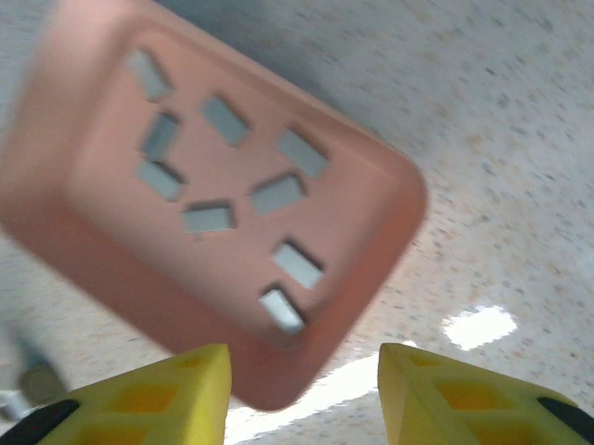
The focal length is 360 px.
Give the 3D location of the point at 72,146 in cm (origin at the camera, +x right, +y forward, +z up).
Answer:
(-12.7, 20.4, 4.5)

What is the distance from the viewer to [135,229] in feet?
0.69

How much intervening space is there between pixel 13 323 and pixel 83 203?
10.1 centimetres

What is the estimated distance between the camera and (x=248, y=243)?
198 mm

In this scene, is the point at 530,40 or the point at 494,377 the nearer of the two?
the point at 494,377

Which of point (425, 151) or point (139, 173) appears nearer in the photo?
point (425, 151)

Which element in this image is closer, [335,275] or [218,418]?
[218,418]

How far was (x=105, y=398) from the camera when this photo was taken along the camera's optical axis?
0.06 m

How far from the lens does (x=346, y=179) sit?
0.18 meters

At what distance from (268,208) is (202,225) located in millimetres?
40

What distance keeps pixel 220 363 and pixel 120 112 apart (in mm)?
173

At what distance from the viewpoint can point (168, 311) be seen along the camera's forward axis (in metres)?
0.19

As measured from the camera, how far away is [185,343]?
0.582ft

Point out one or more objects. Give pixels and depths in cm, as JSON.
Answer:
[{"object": "tray", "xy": [401, 199], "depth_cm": 17.6}]

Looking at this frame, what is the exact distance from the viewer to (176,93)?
0.635 feet

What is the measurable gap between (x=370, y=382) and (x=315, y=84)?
16.0cm

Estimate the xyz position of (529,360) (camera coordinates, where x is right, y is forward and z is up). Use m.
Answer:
(0.116, 0.181, -0.067)

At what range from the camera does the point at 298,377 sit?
0.559 ft
